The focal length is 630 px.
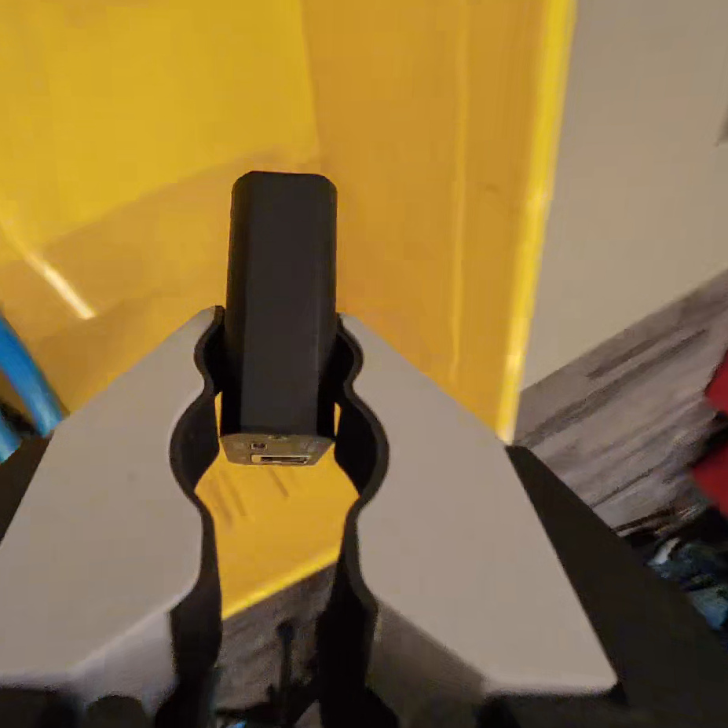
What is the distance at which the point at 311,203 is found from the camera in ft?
0.392

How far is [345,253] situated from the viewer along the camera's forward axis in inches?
10.52

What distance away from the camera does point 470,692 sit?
0.212 ft

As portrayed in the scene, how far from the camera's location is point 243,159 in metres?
0.226

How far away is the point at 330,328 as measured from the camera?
11.8 centimetres

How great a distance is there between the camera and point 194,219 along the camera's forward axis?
9.08 inches

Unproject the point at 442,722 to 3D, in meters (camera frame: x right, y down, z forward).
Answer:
(0.006, 0.034, 0.060)

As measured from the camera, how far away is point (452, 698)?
0.216ft

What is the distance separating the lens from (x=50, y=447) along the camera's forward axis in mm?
87

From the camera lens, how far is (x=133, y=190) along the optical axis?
211 millimetres
